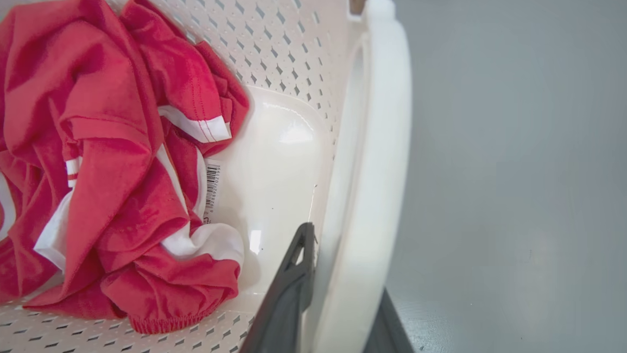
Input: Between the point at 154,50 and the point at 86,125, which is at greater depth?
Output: The point at 154,50.
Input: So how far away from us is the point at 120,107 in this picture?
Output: About 13.7 cm.
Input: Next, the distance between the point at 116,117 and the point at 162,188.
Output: About 4.0 cm.
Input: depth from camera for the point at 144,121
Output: About 14.5 cm.
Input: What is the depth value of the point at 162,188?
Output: About 15.0 cm.
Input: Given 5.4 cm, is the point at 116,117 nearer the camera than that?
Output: No.
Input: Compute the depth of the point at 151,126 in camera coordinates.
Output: About 14.8 cm.
